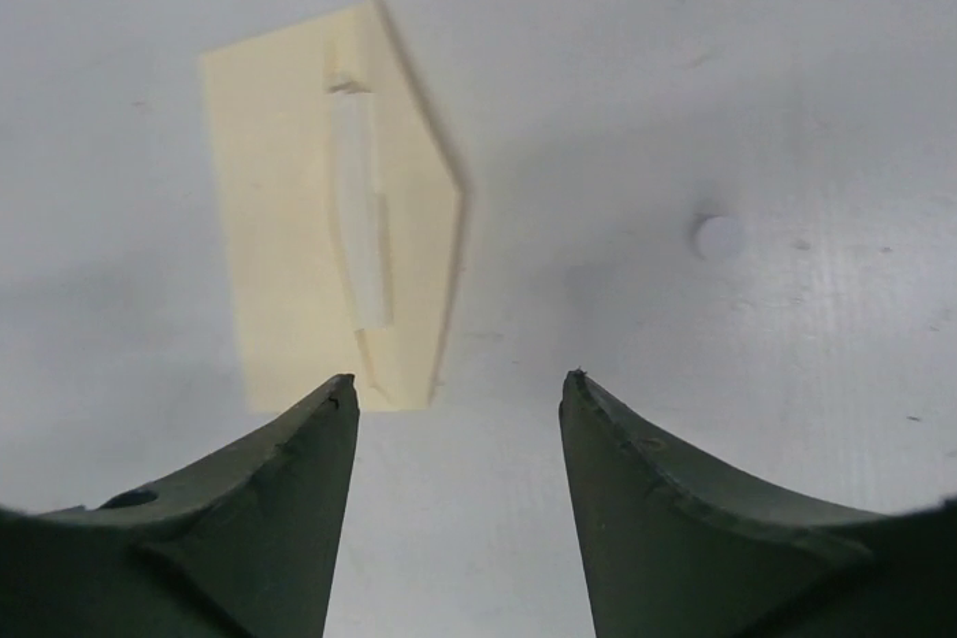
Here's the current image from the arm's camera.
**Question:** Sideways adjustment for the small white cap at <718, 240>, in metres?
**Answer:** Right 0.114 metres.

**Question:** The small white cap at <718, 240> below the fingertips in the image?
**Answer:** No.

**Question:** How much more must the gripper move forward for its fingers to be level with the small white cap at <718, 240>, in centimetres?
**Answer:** 11.1 centimetres.

